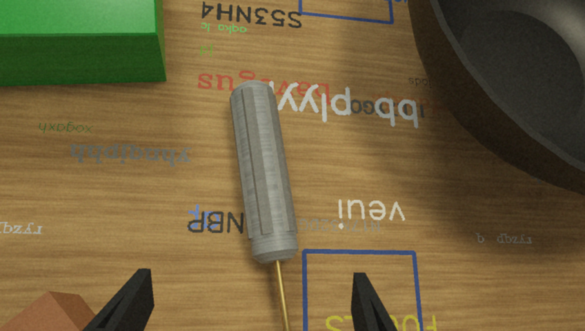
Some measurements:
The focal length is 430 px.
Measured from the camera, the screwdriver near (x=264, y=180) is 174 mm away.
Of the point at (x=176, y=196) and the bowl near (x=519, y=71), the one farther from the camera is the bowl near (x=519, y=71).
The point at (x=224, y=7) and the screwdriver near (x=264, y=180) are 100 mm apart.
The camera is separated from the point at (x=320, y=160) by 203 mm.
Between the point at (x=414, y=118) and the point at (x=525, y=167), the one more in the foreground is the point at (x=525, y=167).
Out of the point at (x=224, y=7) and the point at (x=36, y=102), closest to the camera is the point at (x=36, y=102).
